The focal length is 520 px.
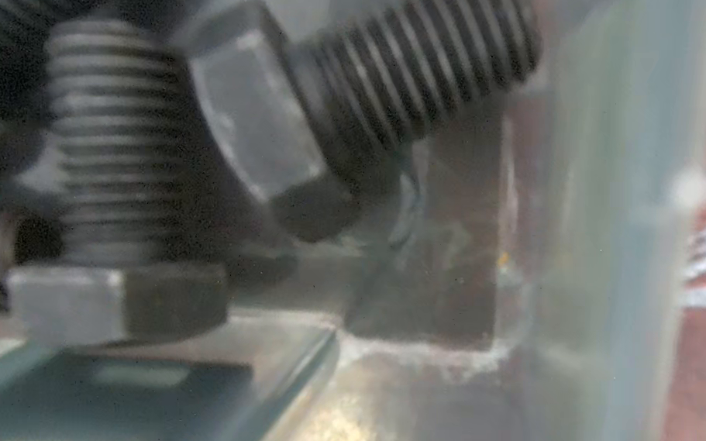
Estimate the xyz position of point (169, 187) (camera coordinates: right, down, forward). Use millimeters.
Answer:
(-21, -3, 72)

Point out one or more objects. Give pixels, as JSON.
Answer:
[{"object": "translucent organizer case", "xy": [612, 239]}]

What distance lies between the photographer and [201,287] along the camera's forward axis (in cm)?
6.9

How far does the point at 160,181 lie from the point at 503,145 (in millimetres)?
42

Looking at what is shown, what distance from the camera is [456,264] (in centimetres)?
7.4

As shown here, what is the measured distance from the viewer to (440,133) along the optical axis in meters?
0.072

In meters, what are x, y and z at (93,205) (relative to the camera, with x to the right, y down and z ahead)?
(-0.029, -0.001, 0.070)

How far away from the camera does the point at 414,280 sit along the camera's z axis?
2.99 inches

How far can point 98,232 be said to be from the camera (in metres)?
0.069

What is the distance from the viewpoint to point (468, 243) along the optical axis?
0.239 feet

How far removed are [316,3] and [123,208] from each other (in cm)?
3.3

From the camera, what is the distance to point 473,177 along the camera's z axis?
0.071 metres

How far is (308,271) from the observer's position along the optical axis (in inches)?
3.18
